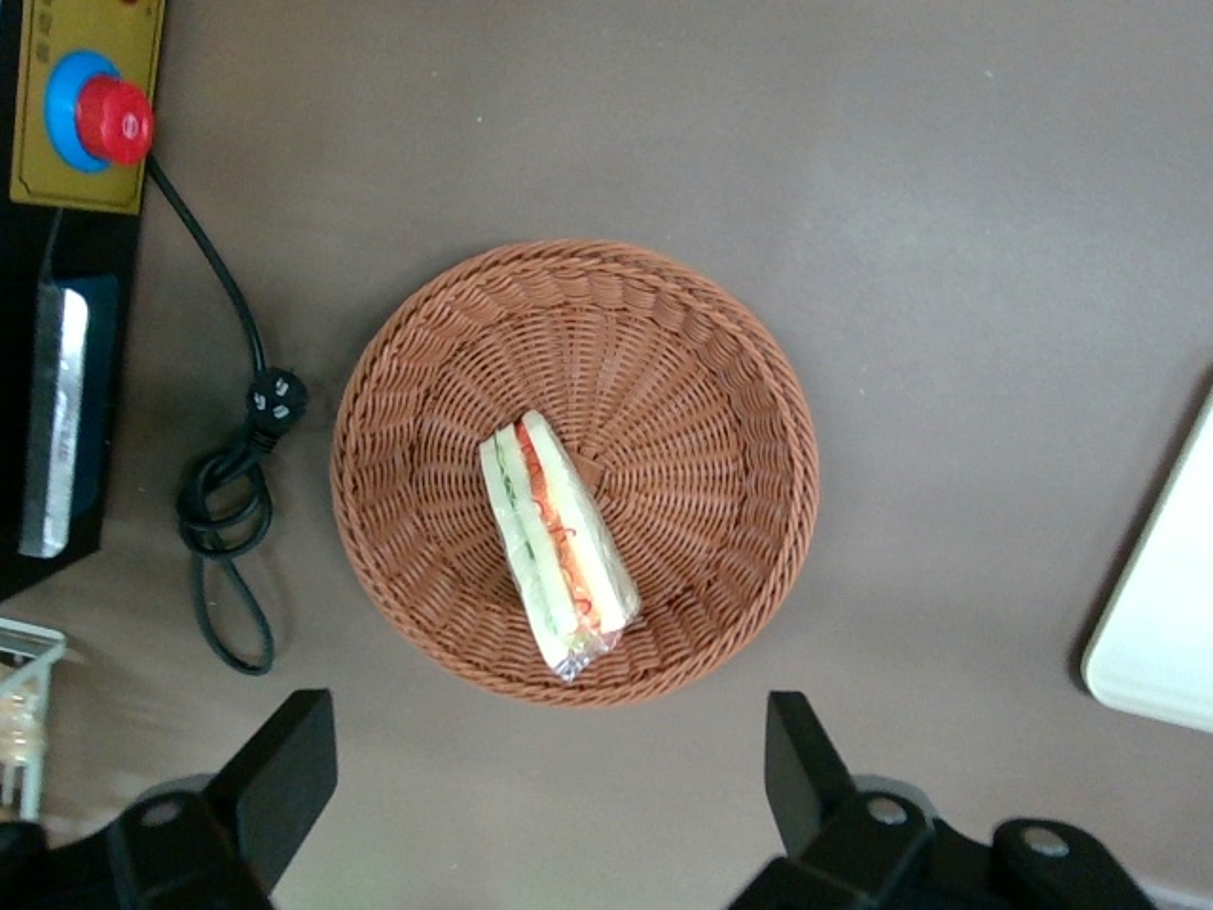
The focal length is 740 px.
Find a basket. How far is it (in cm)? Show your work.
Location: (668, 389)
Edges: (332, 473), (817, 473)
Size in the image = 817 - 332 = 485 px
Actual size ≈ 29.1 cm
Distance from the camera = focal length × actual size / size in the image = 740 × 29.1 / 485 = 44.4 cm
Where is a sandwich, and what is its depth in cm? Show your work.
Location: (575, 582)
Edges: (510, 564), (601, 520)
Size in the image = √((601 - 510)² + (564 - 520)²) = 101 px
Actual size ≈ 5.7 cm
Distance from the camera = focal length × actual size / size in the image = 740 × 5.7 / 101 = 41.8 cm
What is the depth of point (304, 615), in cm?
52.7
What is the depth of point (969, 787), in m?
0.556
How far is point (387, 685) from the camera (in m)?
0.540
